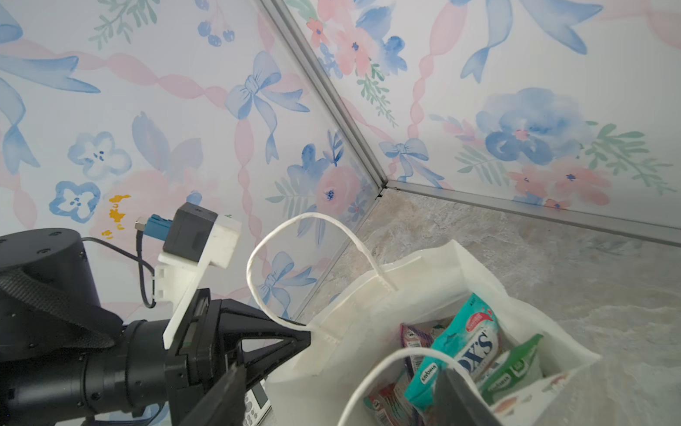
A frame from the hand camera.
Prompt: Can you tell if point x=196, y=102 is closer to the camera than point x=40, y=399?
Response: no

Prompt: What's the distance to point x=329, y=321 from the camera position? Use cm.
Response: 27.5

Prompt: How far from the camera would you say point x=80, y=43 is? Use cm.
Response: 43.4

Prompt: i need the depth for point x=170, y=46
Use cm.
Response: 50.7

